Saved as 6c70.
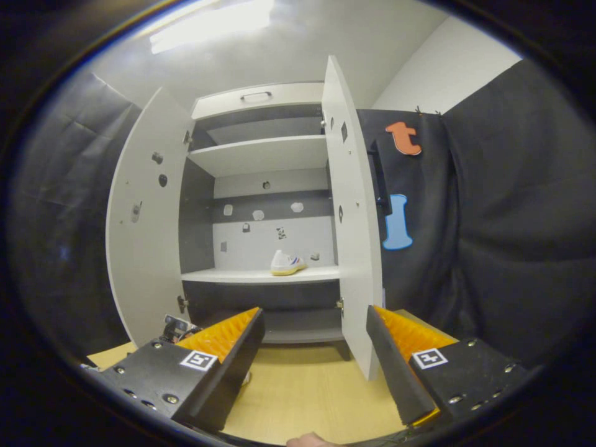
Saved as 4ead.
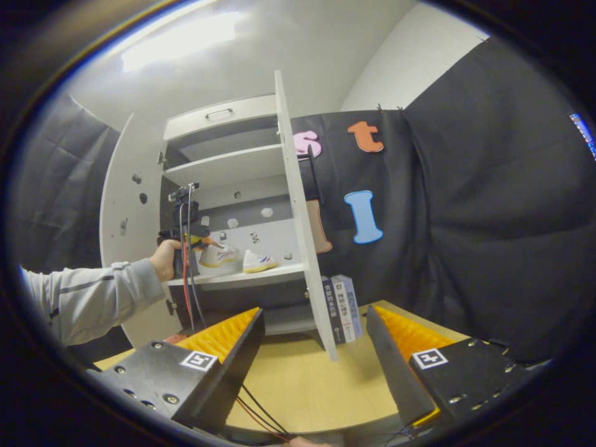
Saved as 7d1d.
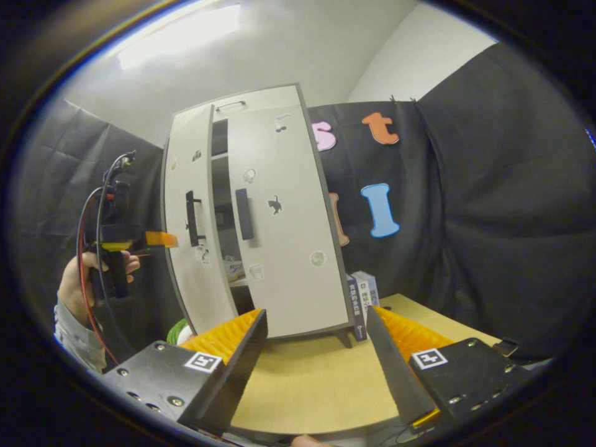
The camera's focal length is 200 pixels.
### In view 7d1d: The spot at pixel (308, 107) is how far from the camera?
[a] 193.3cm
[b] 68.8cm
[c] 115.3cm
c

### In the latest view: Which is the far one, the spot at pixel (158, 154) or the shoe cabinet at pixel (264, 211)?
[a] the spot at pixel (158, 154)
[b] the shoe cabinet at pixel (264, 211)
a

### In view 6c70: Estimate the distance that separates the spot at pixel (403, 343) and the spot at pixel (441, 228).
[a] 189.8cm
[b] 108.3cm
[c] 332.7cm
b

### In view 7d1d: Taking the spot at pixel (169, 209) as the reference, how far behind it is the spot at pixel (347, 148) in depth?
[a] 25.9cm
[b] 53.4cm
b

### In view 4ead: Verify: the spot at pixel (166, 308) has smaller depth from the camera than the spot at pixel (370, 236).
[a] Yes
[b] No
a

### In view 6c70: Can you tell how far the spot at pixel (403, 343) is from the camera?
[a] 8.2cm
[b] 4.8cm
a

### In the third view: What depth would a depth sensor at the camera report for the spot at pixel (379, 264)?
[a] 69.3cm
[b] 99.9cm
b

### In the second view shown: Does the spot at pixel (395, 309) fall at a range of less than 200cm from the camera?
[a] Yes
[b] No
a

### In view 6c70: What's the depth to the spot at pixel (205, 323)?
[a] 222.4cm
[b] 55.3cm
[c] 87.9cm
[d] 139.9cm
b

